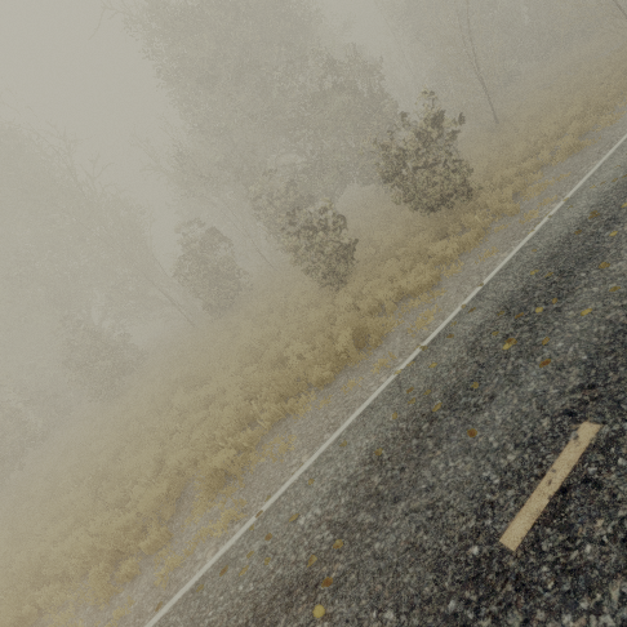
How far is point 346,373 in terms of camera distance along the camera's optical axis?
8849 millimetres

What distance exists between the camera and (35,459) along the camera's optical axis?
2089 centimetres

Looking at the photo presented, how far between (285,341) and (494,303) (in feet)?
23.6

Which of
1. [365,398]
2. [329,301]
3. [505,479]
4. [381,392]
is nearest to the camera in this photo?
[505,479]

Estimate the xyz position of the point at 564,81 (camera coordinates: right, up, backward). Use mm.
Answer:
(12669, 11667, -19580)

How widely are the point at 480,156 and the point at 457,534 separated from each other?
16507 mm

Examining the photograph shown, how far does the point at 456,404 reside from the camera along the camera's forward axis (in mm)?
5459

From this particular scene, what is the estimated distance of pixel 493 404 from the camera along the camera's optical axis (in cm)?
499

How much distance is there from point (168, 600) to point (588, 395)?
646cm

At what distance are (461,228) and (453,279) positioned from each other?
3.34 metres

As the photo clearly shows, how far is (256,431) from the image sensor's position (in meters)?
8.95

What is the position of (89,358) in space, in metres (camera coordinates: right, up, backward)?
(-11.55, -2.32, -22.88)

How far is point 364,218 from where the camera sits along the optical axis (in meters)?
22.0

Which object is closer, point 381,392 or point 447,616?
point 447,616

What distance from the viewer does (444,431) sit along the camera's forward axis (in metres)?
5.18

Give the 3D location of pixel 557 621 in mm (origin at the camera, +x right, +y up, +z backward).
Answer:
(1791, -2247, -2857)

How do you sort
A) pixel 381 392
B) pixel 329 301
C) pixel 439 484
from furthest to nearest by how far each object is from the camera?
pixel 329 301 → pixel 381 392 → pixel 439 484

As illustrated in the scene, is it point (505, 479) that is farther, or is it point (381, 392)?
point (381, 392)

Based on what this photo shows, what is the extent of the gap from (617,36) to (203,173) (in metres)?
24.2

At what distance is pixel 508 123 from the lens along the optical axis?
1817 centimetres

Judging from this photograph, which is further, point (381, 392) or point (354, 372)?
point (354, 372)

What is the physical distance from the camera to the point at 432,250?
429 inches

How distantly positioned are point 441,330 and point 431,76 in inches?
1231
